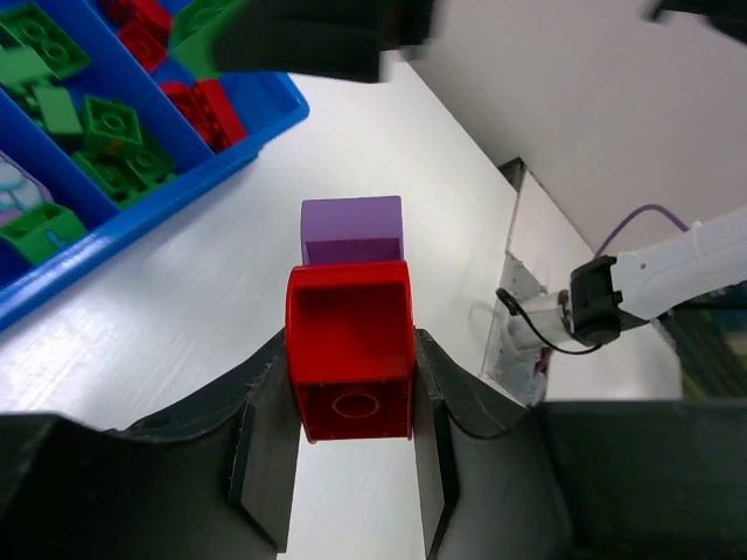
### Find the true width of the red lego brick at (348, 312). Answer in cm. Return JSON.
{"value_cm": 3}

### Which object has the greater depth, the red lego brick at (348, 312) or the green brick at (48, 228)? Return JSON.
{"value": "green brick"}

